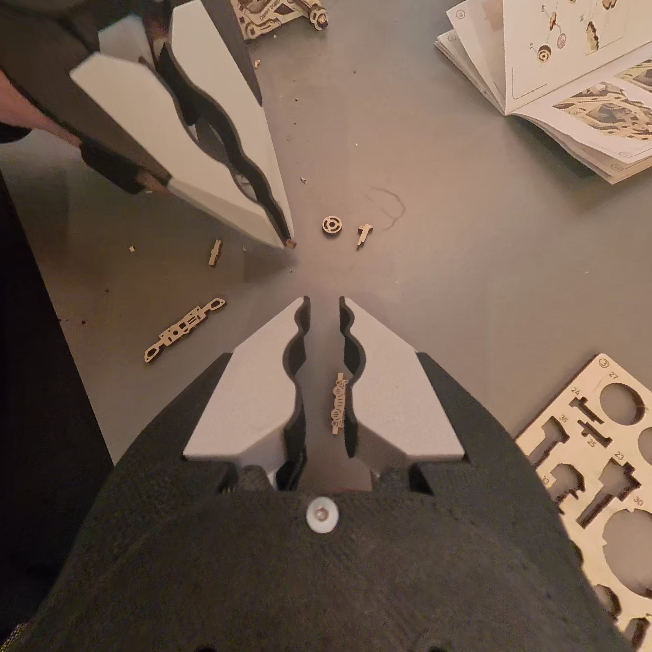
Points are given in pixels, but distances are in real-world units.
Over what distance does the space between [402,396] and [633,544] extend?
0.16m

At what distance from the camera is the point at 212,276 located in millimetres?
178

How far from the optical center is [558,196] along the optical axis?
17.8 cm

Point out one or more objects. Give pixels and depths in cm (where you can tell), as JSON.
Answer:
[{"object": "peg", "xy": [291, 243], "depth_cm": 16.9}, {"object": "open instruction booklet", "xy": [564, 88], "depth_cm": 19.7}, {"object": "wooden ring", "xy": [332, 225]}, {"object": "short bar", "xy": [214, 252], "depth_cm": 17.8}, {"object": "long pierced strip", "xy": [185, 329], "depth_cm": 16.6}, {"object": "punched-out wooden parts sheet", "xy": [600, 458], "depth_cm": 13.7}]

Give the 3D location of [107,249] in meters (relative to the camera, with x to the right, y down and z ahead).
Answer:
(-0.149, -0.052, 0.186)

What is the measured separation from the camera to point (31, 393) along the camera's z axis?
0.16m

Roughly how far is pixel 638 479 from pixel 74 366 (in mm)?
312

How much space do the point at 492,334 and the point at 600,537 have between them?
10.4 cm

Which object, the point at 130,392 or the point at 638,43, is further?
the point at 638,43

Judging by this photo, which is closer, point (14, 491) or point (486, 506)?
point (486, 506)

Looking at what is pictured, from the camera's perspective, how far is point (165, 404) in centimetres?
15.8

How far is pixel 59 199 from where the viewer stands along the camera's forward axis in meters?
0.20

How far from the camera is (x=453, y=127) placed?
19.8 centimetres

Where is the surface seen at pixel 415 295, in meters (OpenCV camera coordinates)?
(0.055, -0.018, 0.167)

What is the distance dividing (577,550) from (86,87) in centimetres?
28.3

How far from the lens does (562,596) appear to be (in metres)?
0.04

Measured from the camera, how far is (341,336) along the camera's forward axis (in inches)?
6.44

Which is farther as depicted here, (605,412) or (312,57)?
(312,57)
